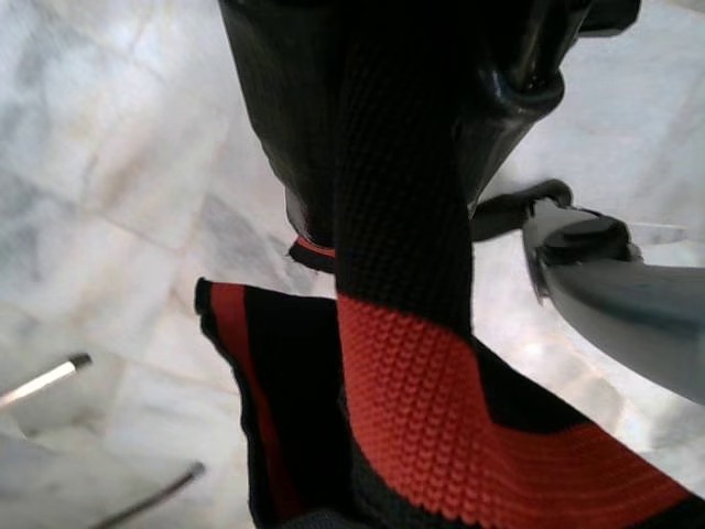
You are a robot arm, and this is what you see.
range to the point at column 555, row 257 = 339 mm
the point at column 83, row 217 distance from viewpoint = 702 mm
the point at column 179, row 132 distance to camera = 659 mm
